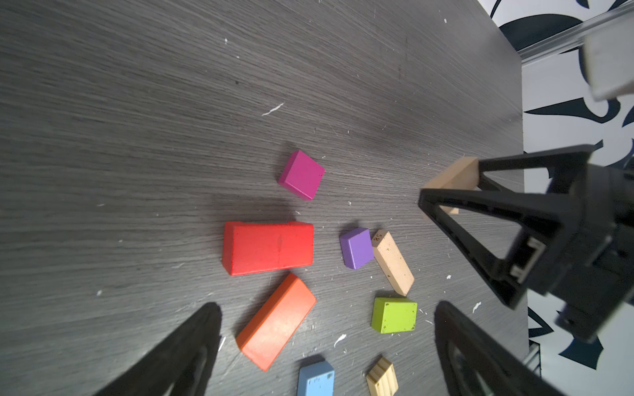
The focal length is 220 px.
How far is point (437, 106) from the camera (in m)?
0.34
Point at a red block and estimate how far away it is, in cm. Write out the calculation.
Pixel: (267, 247)
Opposite edges: (268, 224), (268, 271)
Size in the image = 271 - 224 = 47 px
Real size ≈ 3.0 cm
Depth = focal length * real size / size in the image = 220 * 3.0 / 47 = 14.0 cm
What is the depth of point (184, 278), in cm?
14.8
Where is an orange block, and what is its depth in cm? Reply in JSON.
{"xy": [276, 322], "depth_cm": 16.7}
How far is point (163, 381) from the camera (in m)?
0.07
